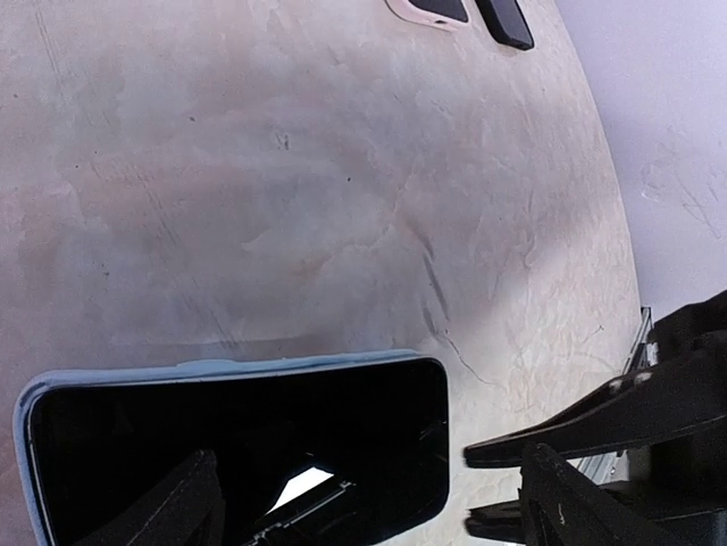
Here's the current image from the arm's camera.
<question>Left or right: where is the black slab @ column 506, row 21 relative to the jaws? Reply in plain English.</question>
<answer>Compared with the jaws, the black slab @ column 506, row 21 is off to the right.</answer>
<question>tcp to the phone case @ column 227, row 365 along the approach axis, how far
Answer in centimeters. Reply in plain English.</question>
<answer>The gripper's remaining advance to be level with the phone case @ column 227, row 365 is 3.3 cm.</answer>
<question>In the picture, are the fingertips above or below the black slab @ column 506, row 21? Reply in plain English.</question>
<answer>The fingertips appear below the black slab @ column 506, row 21 in the picture.</answer>
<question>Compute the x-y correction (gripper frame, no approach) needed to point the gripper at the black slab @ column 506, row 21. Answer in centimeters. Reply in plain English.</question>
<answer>The in-plane displacement from the gripper axis to the black slab @ column 506, row 21 amounts to 11.9 cm right and 15.6 cm up.</answer>
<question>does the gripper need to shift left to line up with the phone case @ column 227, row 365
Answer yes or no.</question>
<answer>yes</answer>
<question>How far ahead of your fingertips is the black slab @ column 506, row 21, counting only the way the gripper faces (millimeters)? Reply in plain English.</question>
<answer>The along-axis distance from the fingertips to the black slab @ column 506, row 21 works out to 280 mm.</answer>
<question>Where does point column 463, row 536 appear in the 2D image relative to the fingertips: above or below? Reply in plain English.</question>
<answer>Point column 463, row 536 appears below the fingertips in the 2D image.</answer>
